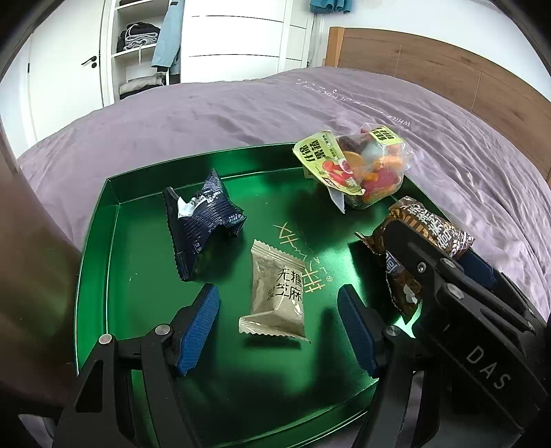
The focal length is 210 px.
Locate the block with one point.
not found
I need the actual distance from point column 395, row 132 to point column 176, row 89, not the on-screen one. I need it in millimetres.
~734 mm
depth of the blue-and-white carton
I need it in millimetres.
blue-and-white carton not found
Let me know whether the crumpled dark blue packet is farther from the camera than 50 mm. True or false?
true
